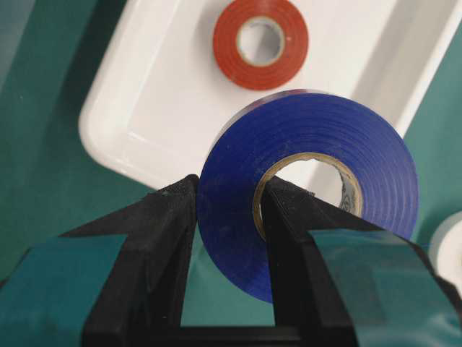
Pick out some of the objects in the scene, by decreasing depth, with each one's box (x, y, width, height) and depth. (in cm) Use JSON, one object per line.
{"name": "white tray", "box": [79, 0, 383, 188], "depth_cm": 37.6}
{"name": "red tape roll", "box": [213, 0, 95, 90], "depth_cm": 35.1}

